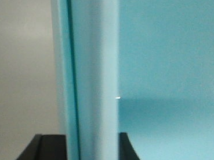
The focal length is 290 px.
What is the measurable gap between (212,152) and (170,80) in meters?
0.065

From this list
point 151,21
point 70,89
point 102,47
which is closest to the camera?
point 102,47

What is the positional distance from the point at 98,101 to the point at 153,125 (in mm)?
133

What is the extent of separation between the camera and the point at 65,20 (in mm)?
118

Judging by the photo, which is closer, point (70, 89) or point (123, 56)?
point (70, 89)

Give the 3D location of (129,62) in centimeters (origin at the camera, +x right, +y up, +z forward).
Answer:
(1.5, 1.2, 19.3)

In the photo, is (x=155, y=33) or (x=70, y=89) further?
(x=155, y=33)

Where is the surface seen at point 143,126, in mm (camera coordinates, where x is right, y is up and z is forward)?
(25, -32, 202)

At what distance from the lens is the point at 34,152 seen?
95 millimetres

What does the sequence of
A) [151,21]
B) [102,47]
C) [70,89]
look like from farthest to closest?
[151,21]
[70,89]
[102,47]

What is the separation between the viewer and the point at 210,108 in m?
0.213

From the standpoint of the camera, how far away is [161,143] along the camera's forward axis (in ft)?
0.688

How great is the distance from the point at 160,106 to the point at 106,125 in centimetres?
13.0

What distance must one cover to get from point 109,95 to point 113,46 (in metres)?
0.013

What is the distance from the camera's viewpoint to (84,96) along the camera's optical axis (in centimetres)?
8.5

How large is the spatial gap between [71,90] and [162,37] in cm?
11.3

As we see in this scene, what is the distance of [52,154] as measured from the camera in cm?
9.4

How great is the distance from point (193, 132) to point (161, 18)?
0.084 m

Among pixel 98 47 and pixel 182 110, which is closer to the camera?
pixel 98 47

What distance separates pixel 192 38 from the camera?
20.2cm

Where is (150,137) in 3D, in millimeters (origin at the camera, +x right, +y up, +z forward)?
(30, -40, 206)

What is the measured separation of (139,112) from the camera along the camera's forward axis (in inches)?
7.93

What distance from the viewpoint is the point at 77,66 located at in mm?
96
